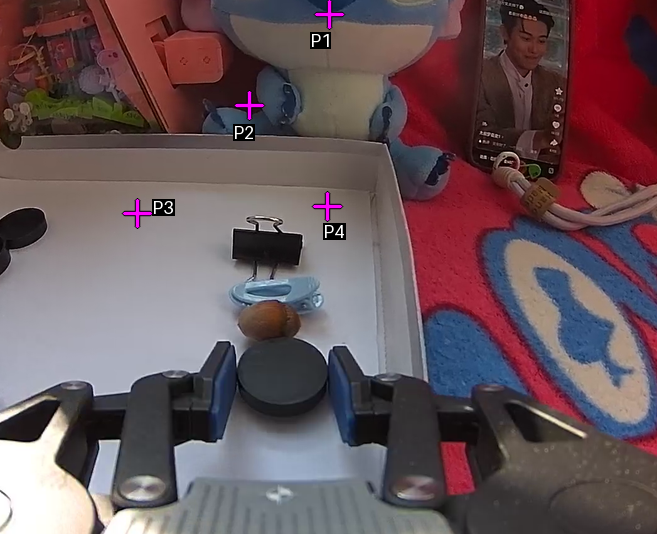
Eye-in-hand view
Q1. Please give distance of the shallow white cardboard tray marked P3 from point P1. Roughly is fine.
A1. about 158 mm

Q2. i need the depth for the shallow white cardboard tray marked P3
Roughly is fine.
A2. about 257 mm

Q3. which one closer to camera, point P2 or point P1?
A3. point P1

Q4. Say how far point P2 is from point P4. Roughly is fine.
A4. about 93 mm

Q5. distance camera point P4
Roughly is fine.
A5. about 271 mm

